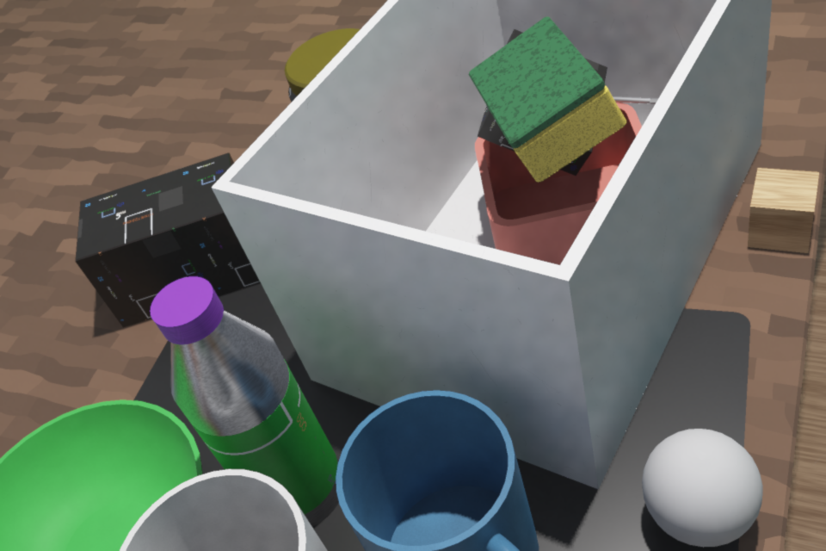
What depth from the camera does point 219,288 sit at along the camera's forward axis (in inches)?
25.25

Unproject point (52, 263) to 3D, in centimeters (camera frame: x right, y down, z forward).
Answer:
(-29.8, -1.0, 72.1)

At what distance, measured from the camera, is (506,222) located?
548 millimetres

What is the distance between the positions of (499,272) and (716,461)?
0.466 ft

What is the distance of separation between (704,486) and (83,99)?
736 millimetres

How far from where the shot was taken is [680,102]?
16.87 inches

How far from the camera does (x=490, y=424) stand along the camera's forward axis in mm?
419

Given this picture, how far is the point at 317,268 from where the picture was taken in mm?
457

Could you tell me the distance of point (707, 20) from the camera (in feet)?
1.49

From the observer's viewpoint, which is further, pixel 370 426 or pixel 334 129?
pixel 334 129

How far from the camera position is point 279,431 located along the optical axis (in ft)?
1.44

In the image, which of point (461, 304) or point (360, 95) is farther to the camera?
point (360, 95)

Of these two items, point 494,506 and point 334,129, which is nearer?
point 494,506

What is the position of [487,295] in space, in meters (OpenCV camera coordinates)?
(0.034, 0.009, 0.393)

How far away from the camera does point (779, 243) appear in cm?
55.5

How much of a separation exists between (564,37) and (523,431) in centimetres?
22.1

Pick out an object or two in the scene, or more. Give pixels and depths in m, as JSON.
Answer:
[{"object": "ball", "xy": [702, 487], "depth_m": 0.406}, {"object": "bottle", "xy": [244, 396], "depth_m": 0.414}]

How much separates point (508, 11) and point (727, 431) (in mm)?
344
